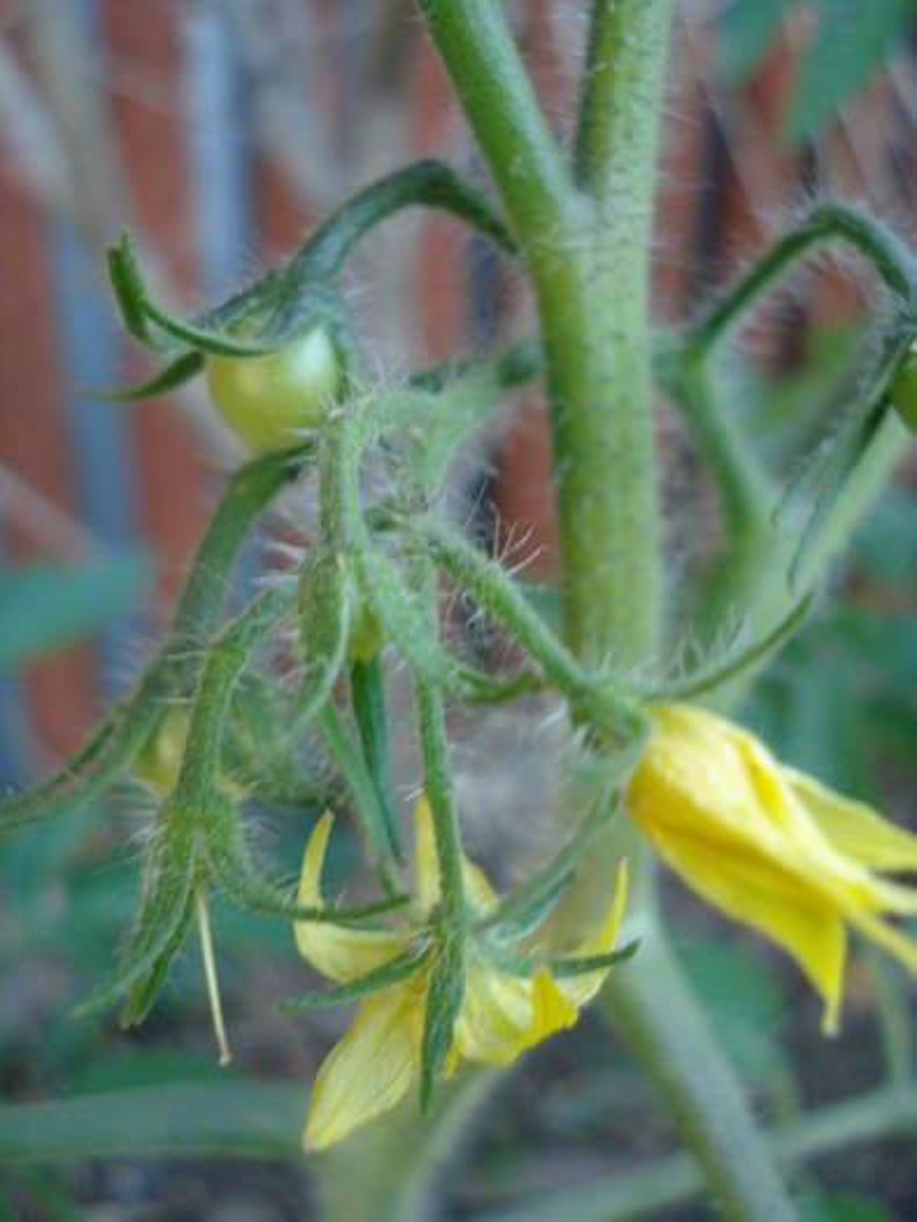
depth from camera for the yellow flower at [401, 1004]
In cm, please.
12.3
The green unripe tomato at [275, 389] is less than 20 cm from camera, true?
yes
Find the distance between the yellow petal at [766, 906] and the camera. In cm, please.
12.6
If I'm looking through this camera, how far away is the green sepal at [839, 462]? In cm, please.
12.7
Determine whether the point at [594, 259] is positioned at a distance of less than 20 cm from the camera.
yes
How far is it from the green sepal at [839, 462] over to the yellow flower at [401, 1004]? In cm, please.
4.1
